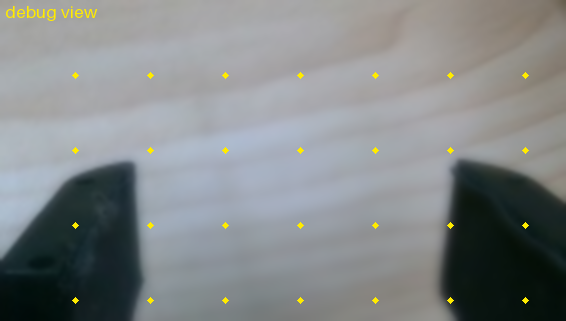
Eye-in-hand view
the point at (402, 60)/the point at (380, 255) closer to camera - The point at (380, 255)
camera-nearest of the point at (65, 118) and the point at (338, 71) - The point at (65, 118)
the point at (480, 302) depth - 7.8 cm
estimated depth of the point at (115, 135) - 14.3 cm
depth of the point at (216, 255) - 13.3 cm
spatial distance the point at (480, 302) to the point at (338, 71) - 9.7 cm
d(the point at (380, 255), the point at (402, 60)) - 5.9 cm
